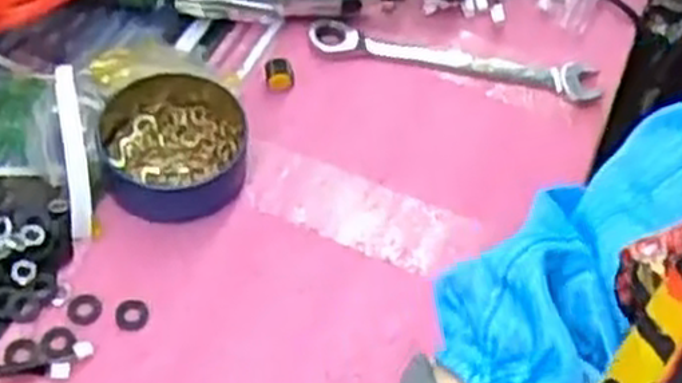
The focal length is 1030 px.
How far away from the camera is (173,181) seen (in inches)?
26.82

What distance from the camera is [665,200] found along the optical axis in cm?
42.3

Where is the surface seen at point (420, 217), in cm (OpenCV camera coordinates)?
(5.3, 1.7, 68.6)

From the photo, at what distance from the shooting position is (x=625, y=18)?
81.7 centimetres

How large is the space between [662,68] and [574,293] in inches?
19.86

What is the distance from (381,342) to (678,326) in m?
0.326

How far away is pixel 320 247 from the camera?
0.670 m

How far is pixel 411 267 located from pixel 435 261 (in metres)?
0.017

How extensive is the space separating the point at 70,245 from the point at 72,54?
17.2cm

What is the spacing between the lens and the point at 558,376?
389 mm

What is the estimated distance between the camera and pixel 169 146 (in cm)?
70.0

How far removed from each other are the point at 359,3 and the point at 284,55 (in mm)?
74

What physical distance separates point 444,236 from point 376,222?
0.150 ft

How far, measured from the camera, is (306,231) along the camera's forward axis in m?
0.674

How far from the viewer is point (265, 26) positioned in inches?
29.98

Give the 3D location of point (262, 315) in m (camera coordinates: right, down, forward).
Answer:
(-0.048, 0.075, 0.635)

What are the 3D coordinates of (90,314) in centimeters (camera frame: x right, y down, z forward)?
(-15.1, 7.3, 62.8)

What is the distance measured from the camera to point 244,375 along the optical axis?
23.94 inches
